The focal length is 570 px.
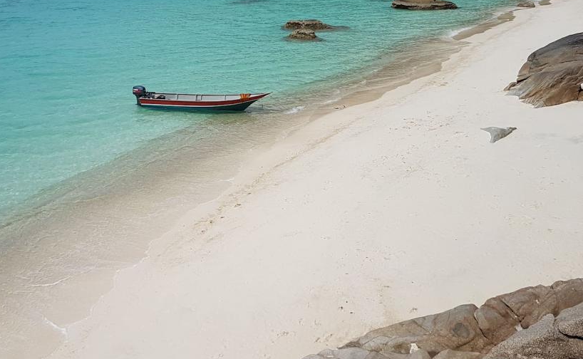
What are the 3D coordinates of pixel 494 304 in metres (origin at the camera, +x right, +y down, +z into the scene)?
(2.67, 1.64, 7.75)

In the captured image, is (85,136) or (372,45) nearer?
(85,136)

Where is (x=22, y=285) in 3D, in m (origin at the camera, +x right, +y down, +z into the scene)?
(-5.04, 2.00, 10.40)

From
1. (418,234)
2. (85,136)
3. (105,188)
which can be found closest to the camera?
(418,234)

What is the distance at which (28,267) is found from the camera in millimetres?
10954

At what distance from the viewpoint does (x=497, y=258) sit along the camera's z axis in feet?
32.0

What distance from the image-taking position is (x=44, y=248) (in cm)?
1153

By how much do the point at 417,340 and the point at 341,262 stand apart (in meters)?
2.80

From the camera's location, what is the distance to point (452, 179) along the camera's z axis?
40.6ft

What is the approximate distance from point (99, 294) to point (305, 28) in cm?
2473

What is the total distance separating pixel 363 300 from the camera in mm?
9055

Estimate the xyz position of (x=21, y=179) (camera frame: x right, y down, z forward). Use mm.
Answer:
(-7133, 11, 14594)

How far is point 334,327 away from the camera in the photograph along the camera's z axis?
338 inches

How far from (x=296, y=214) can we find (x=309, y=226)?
60cm

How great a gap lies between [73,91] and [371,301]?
17211 mm

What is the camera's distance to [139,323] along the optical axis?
361 inches

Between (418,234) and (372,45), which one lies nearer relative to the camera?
(418,234)

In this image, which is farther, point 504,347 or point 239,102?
point 239,102

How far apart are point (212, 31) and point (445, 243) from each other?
26.0 m

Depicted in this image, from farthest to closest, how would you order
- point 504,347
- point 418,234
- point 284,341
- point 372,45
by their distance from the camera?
point 372,45 → point 418,234 → point 284,341 → point 504,347

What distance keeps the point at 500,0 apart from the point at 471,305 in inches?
1531

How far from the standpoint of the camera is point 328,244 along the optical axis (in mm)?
10506

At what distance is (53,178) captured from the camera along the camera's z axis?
48.2ft
